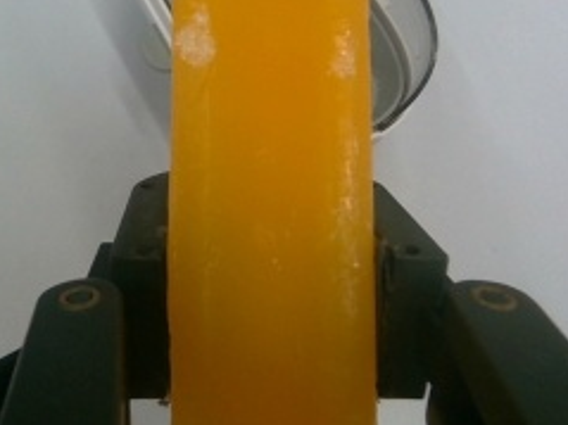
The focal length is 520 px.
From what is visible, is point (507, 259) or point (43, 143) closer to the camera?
point (43, 143)

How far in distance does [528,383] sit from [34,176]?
19.9 cm

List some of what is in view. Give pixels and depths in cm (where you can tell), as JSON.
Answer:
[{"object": "dish", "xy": [407, 32], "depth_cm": 18.9}, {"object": "block", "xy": [274, 174]}]

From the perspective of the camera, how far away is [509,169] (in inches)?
9.73

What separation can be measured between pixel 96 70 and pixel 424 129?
15.0 centimetres

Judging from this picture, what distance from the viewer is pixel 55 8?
0.22m

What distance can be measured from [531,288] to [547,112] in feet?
0.27

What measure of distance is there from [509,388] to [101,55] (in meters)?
0.21

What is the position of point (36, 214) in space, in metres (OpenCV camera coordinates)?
(-0.103, 0.001, 0.204)

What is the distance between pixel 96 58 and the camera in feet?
0.72

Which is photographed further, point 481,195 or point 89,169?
point 481,195

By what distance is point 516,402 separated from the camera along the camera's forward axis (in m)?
0.06

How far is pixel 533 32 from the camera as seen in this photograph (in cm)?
26.3

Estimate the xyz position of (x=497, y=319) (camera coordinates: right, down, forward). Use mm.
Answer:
(27, 14, 71)

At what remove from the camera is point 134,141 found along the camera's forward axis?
0.22 m

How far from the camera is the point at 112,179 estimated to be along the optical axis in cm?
21.2

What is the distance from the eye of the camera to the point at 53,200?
0.21 m

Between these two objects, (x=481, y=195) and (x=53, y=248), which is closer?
(x=53, y=248)
